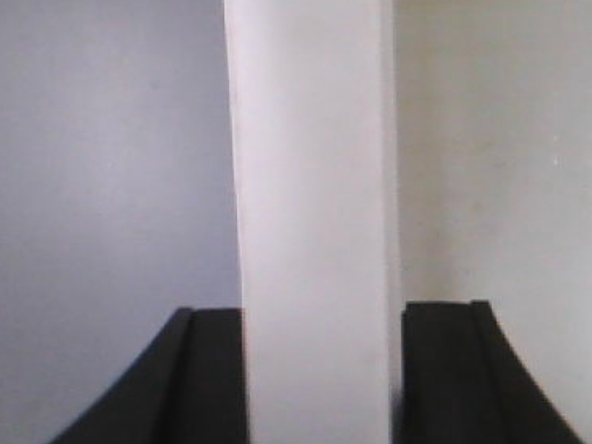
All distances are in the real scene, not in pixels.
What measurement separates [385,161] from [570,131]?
8.99 inches

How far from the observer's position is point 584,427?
310 mm

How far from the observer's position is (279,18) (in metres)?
0.084

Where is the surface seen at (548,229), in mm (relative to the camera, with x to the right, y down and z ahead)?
(97, 3, 301)

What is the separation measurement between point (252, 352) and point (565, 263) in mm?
243

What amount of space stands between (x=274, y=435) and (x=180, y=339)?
24mm

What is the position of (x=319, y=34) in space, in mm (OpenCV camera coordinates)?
(2, -20, 84)

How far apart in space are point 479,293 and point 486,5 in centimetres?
11.4

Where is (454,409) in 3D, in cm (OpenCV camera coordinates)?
(1.8, 2.1, 9.0)

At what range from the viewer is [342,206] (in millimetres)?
87

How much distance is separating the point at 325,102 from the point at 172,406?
0.040m

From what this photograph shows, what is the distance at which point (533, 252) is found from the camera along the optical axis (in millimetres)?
304

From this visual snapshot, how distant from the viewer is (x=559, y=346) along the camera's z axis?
31.0cm

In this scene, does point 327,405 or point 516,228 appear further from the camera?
point 516,228

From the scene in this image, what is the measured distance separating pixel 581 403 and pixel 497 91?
126mm

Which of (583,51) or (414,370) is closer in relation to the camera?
(414,370)

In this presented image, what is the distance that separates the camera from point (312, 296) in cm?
8.7

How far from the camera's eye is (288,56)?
0.085 meters

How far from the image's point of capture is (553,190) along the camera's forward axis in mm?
297

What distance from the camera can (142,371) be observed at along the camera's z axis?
3.92 inches

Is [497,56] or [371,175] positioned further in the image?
[497,56]
